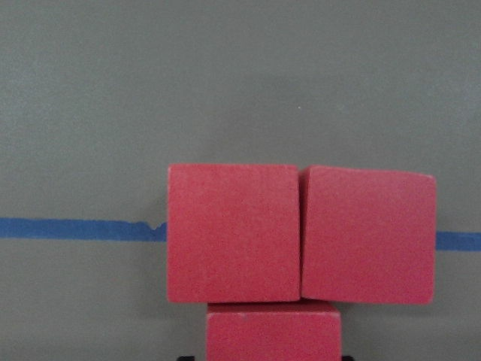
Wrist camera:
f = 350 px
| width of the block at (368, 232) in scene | 5.2 cm |
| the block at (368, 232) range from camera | 13.2 cm |
